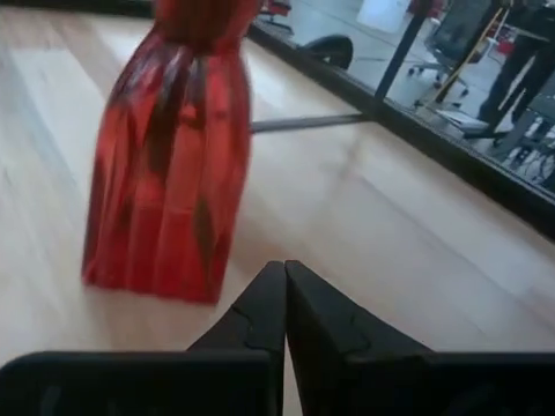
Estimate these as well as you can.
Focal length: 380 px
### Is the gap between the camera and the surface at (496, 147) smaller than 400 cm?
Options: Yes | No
Yes

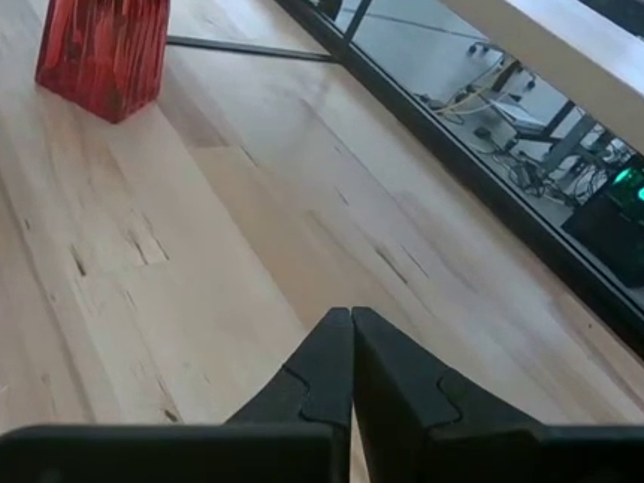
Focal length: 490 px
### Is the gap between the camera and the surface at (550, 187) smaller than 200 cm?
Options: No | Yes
No

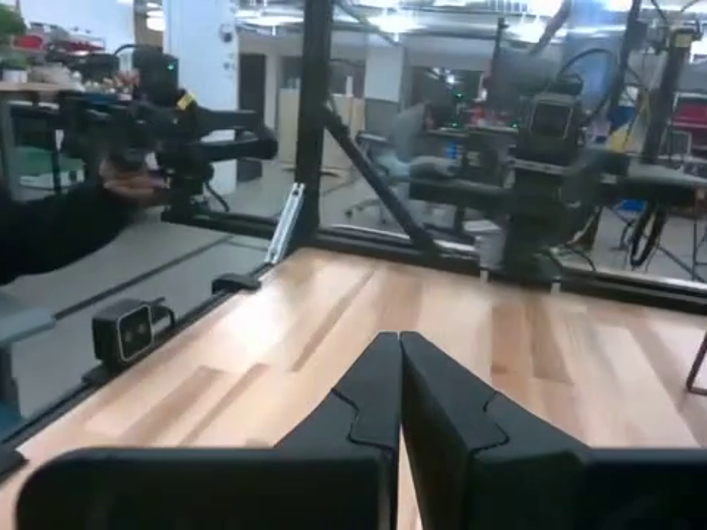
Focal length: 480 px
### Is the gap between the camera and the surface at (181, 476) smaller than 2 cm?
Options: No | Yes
No

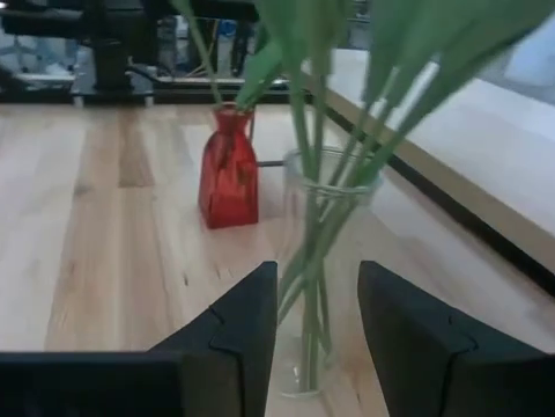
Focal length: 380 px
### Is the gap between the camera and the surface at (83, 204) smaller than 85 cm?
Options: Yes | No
Yes

